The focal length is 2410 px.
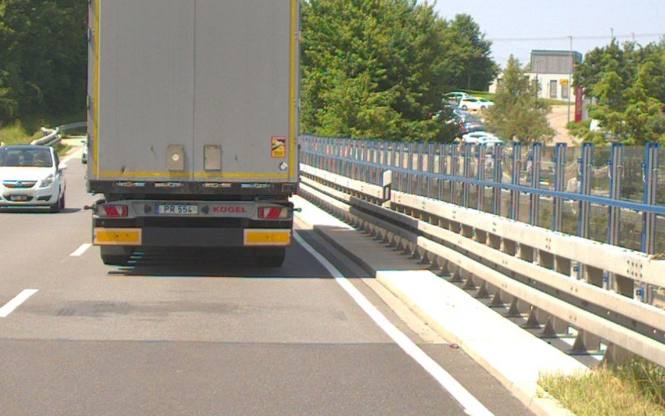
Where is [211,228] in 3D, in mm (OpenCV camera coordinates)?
(-1532, 248, 30267)

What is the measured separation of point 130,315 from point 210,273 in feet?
22.0

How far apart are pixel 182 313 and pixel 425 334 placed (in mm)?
3313

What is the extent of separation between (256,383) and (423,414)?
1888mm

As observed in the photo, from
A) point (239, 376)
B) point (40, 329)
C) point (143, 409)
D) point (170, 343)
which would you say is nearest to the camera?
point (143, 409)

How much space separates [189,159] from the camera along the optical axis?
2791 cm

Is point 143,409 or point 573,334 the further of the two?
point 573,334

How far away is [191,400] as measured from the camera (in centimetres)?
1503

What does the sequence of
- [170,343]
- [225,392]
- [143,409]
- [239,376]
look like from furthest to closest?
[170,343]
[239,376]
[225,392]
[143,409]

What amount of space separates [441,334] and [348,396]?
5264 millimetres

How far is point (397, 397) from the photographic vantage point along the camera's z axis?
1537 centimetres

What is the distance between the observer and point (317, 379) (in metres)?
16.6

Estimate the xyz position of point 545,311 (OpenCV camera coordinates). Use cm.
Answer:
(193, 93, 2179)

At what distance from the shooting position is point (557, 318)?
20.4 meters

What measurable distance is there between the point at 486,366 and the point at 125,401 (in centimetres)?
379

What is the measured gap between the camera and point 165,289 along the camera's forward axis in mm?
26371

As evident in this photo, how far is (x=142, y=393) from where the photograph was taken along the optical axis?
608 inches

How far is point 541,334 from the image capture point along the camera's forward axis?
19946 mm

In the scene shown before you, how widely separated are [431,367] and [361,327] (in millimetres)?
3953

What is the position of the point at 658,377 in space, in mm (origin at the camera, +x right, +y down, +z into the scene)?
(1954, 1006, 14463)

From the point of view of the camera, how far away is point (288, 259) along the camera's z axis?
30851 mm

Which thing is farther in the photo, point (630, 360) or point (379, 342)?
point (379, 342)
